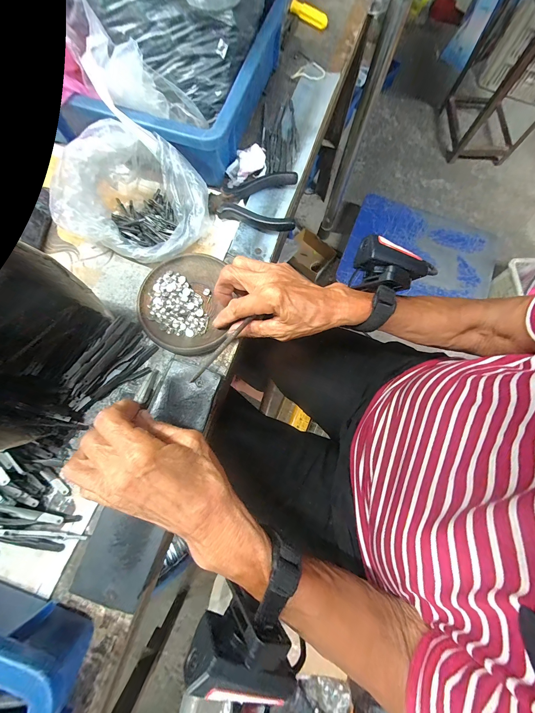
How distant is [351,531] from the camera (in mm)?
297

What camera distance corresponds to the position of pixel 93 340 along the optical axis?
27.5 centimetres

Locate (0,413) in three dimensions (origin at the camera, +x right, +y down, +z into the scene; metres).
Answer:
(-0.238, 0.051, 0.240)

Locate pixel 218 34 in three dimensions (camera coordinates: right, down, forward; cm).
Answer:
(-5.1, -33.6, 28.1)

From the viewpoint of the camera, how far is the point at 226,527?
180 millimetres

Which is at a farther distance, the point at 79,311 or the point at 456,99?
the point at 456,99

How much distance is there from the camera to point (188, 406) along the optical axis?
267 millimetres

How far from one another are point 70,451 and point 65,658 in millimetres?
150

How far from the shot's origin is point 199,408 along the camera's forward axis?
268 mm

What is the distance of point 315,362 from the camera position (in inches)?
16.54

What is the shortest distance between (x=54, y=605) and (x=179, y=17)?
0.55 meters

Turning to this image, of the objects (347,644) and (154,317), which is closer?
(347,644)

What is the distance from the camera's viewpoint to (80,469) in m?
0.18

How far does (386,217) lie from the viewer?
98.2 centimetres

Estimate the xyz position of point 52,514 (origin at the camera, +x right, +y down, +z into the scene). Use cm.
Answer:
(-19.2, 14.2, 24.1)

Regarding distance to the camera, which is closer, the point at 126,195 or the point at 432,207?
the point at 126,195

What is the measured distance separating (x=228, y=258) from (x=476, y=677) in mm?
387

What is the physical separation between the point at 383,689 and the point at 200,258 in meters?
0.40

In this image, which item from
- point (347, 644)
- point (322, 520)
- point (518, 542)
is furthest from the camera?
point (322, 520)

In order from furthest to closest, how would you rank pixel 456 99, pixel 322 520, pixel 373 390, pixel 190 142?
pixel 456 99 > pixel 373 390 > pixel 322 520 > pixel 190 142

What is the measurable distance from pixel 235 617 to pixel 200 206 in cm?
37.4

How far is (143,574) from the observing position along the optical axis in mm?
236

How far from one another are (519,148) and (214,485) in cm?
181.4
